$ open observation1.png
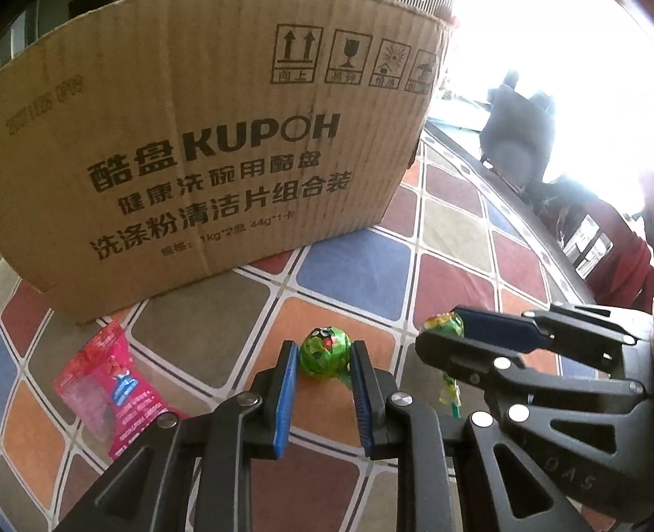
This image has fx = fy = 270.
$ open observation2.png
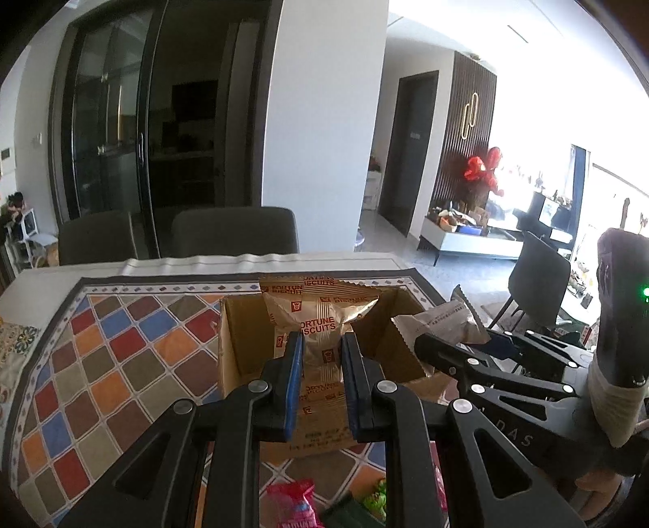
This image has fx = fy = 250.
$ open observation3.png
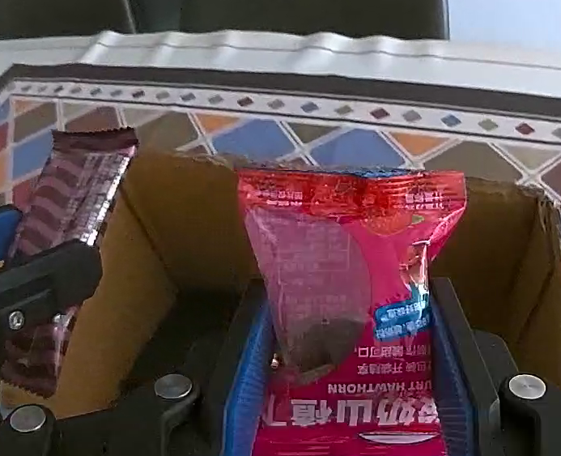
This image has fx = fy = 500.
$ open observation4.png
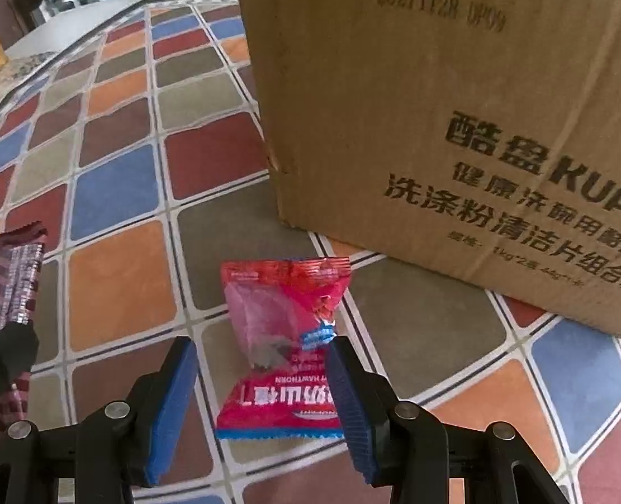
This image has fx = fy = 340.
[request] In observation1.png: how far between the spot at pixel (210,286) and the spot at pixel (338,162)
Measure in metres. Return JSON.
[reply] {"answer_m": 0.100}
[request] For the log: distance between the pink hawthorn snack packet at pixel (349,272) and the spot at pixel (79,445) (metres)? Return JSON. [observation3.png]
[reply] {"answer_m": 0.067}
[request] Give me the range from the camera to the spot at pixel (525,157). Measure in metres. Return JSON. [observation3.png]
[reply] {"answer_m": 0.402}
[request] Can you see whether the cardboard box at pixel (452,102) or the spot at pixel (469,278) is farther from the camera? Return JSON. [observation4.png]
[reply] {"answer": "spot at pixel (469,278)"}
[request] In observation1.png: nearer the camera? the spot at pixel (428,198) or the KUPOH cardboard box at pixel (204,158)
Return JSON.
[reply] {"answer": "KUPOH cardboard box at pixel (204,158)"}
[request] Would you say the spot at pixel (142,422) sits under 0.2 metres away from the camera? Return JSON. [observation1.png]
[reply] {"answer": true}
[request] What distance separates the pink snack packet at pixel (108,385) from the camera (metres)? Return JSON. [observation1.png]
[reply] {"answer_m": 0.081}
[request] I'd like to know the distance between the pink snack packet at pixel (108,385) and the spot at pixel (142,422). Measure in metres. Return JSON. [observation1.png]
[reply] {"answer_m": 0.024}
